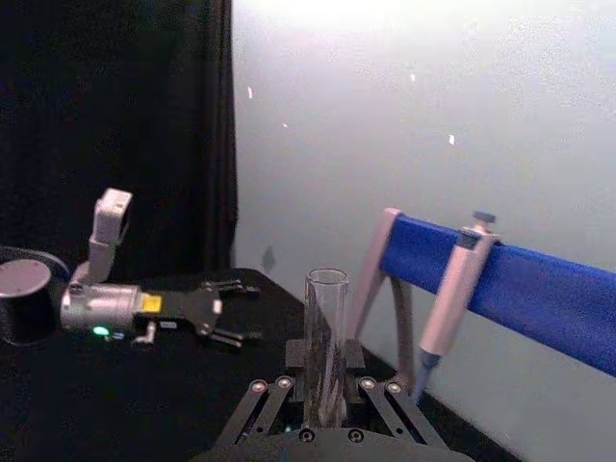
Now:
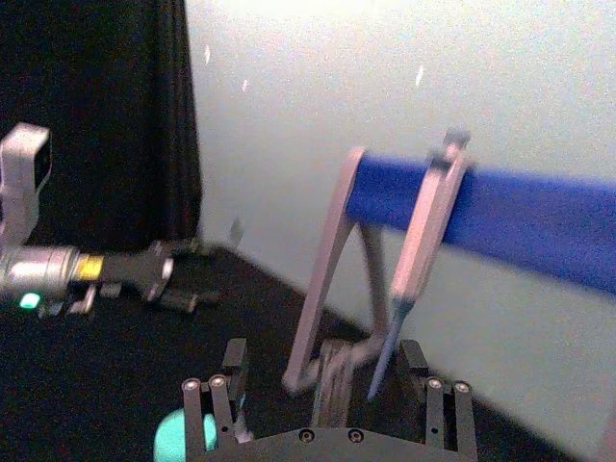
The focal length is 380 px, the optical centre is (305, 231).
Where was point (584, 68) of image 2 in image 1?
[602, 157]
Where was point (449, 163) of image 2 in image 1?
[476, 240]
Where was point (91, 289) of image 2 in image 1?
[152, 323]
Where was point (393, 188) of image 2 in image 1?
[424, 251]
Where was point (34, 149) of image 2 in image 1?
[122, 210]
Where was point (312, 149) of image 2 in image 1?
[346, 194]
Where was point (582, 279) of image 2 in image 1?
[592, 359]
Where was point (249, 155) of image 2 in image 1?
[285, 191]
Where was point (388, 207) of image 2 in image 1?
[419, 271]
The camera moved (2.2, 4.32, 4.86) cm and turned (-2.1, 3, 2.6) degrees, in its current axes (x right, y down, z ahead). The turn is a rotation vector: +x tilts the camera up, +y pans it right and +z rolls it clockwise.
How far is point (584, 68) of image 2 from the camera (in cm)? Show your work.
Match in image 1: (602, 157)
Lens distortion: small
With the camera's turn undone = (602, 157) rotated by (2.1, -3, -2.6) degrees = (570, 133)
Disparity in y = 133 − 68 = 65 px
Pixels from centre = 133 − 231 = -98 px
Depth = (focal length × move down − pixels from centre × move ahead) ÷ disparity = (380 × 4.32 − (-98) × 4.86) ÷ 65 = (1641.6 − (-476.28)) ÷ 65 = 2117.88 ÷ 65 = 32.6 cm
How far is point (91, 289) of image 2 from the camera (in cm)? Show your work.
Match in image 1: (152, 323)
Lens distortion: small
With the camera's turn undone = (152, 323) rotated by (2.1, -3, -2.6) degrees = (134, 318)
Disparity in x = 134 − 91 = 43 px
Pixels from centre = 134 − 305 = -171 px
Depth = (focal length × move right − pixels from centre × move ahead) ÷ disparity = (380 × 2.2 − (-171) × 4.86) ÷ 43 = (836 − (-831.06)) ÷ 43 = 1667.06 ÷ 43 = 38.8 cm
